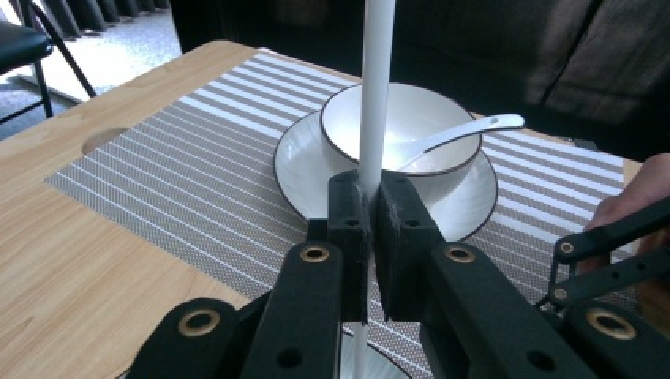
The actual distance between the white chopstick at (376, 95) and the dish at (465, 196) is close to 8.4 inches.
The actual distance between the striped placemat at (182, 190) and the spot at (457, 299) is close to 10.6 inches.
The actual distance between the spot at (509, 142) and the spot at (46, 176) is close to 17.2 inches.
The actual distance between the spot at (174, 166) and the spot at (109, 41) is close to 77.5 inches.
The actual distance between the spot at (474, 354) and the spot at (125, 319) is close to 8.7 inches.
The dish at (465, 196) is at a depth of 10.9 inches.
